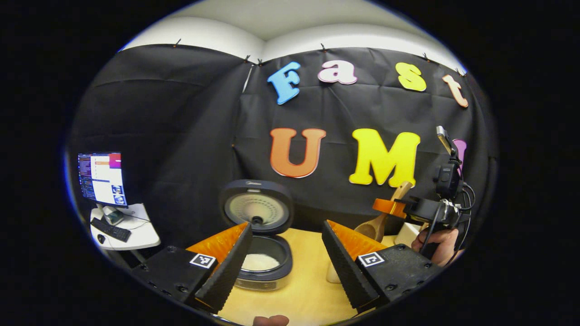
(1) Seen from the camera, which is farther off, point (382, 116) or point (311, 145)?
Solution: Point (311, 145).
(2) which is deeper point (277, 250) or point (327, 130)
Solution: Point (327, 130).
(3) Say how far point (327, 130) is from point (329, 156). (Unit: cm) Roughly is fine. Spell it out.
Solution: Fifteen centimetres.
